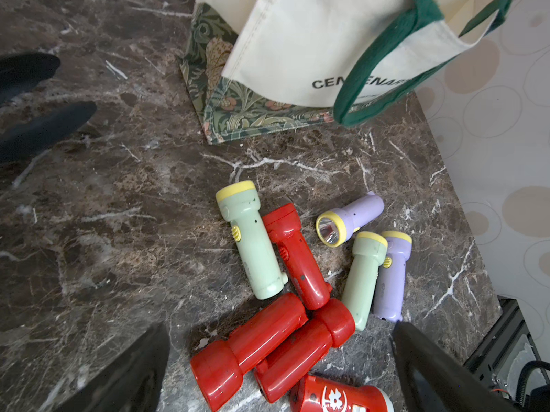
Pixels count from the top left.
(1) To tow the pale green flashlight at pixel [238, 201] farther from the lilac flashlight at pixel [339, 222], which way should the robot drag it, left or right?
Solution: left
(2) In a Ken Burns effect going from the lilac flashlight at pixel [339, 222] to the pale green flashlight at pixel [238, 201], does the view drift left or right?
Solution: left
